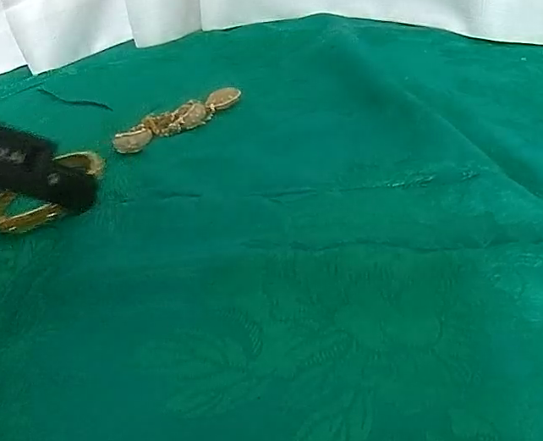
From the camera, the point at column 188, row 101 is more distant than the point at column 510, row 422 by 9.0 inches.
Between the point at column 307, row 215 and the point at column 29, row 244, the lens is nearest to the point at column 307, row 215.
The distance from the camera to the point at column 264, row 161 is 9.6 inches.
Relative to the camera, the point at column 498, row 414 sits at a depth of 4.5 inches.
